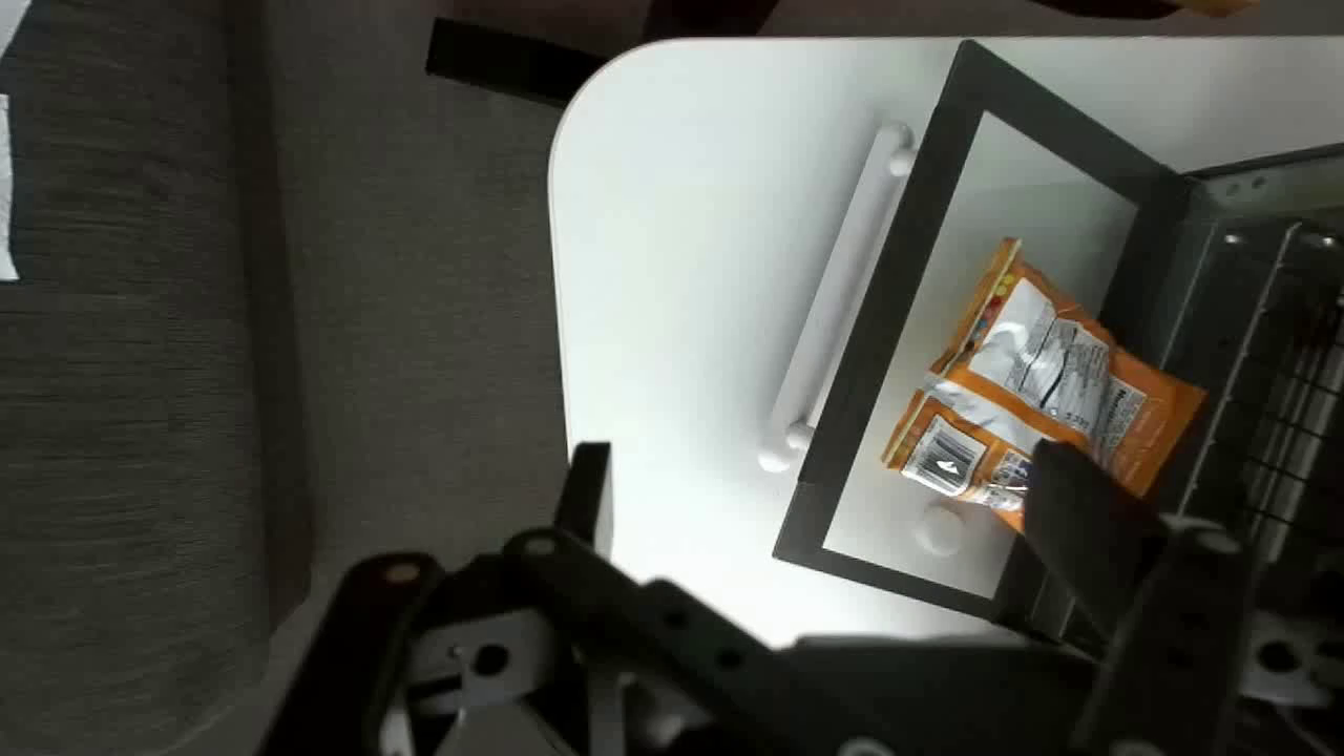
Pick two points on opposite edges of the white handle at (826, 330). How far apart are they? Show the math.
Physical size ≈ 19.9 cm
Endpoints: (774, 472), (903, 124)
Apparent size = √((903 − 774)² + (472 − 124)²) = 371 px
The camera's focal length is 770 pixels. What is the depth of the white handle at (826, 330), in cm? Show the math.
Depth = focal length × physical size ÷ apparent size = 770 × 19.9 ÷ 371 = 41.3 cm
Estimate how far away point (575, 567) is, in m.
0.111
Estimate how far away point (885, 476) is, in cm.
43.6
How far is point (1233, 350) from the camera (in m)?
0.428
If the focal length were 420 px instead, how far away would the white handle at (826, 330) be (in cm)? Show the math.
Depth = focal length × physical size ÷ apparent size = 420 × 19.9 ÷ 371 = 22.5 cm
